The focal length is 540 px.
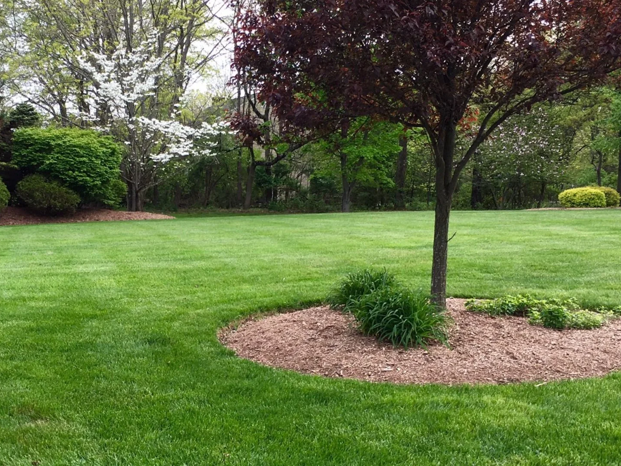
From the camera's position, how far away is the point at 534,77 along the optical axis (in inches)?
148

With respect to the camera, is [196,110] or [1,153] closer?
[1,153]

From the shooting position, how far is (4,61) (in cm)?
2231

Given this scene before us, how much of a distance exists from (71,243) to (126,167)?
10749mm

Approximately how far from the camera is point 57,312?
214 inches

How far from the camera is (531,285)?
20.7 ft

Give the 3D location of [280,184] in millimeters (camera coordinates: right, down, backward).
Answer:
(-1444, -2386, -26915)

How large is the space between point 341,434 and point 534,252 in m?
7.03

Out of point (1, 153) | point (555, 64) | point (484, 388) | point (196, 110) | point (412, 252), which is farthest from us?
point (196, 110)

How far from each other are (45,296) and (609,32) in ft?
19.6

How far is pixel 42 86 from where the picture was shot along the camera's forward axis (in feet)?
77.1

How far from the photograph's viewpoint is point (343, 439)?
8.87 feet

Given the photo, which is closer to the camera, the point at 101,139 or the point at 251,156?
the point at 101,139

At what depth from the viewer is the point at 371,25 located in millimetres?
3591

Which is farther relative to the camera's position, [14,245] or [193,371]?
[14,245]

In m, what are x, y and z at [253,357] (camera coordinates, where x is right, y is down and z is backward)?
(-0.43, 0.95, -4.16)

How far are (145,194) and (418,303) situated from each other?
23.7 metres

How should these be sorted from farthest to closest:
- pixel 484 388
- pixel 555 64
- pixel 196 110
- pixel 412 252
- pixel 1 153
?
pixel 196 110 > pixel 1 153 > pixel 412 252 > pixel 555 64 > pixel 484 388

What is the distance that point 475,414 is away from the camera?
2.91 metres

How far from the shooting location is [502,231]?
12008 mm

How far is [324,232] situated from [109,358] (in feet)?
28.7

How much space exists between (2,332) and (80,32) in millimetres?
18538

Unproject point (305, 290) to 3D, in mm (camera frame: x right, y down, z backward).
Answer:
(-53, 672, -6301)
